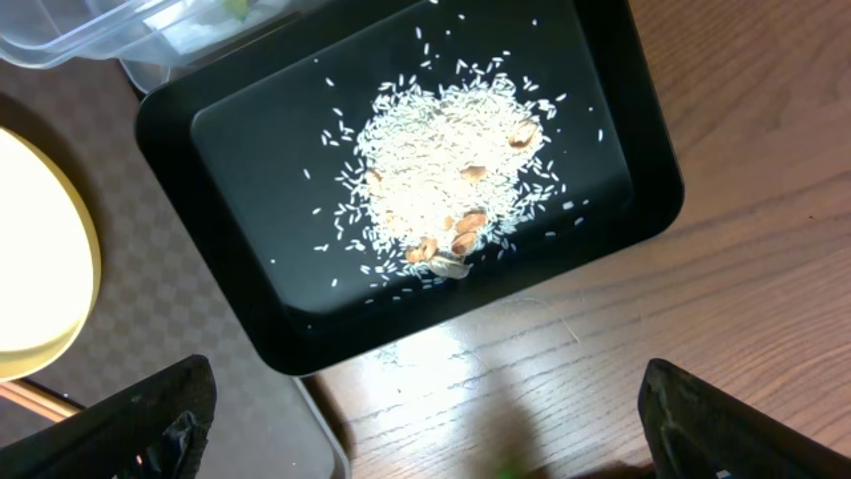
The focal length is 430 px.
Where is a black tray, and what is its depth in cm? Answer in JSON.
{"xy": [232, 124], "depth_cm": 27.2}
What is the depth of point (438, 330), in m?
0.307
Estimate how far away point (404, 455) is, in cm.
33.2
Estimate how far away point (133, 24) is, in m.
0.174
